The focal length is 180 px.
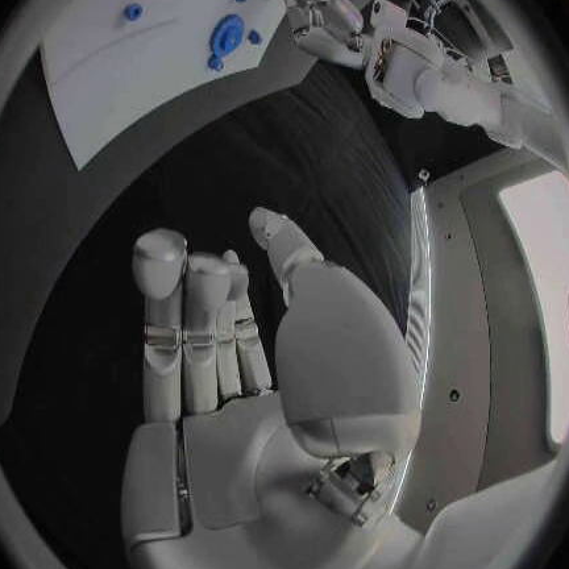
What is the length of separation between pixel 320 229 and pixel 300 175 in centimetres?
26.2

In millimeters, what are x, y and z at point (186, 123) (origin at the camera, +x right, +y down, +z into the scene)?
(-194, -266, 270)

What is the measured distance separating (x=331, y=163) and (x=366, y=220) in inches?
16.21

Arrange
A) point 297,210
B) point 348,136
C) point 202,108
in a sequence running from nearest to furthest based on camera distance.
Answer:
point 202,108, point 297,210, point 348,136

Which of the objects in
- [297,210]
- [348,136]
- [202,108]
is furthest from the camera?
[348,136]

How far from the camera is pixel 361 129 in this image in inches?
63.13

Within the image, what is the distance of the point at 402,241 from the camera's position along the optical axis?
1562 millimetres

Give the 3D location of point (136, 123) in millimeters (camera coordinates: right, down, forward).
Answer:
(-211, -193, 161)

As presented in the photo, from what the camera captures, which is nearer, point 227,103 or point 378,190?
point 227,103

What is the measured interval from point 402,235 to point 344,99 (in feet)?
4.567

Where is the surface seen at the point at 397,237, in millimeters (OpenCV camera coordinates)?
(1076, -359, 1490)

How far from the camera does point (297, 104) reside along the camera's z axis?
3.365ft

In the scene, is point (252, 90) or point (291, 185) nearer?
point (252, 90)

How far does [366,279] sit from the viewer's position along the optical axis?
1055 millimetres

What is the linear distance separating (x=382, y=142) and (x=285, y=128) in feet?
6.259

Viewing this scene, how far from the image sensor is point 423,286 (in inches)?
55.06

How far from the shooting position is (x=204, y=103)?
0.887 feet

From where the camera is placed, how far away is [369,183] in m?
1.366

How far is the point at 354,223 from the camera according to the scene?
109.6 cm

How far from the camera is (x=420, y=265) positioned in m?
1.523

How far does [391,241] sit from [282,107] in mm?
1219

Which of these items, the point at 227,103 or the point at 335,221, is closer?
the point at 227,103

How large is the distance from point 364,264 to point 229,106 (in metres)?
1.000
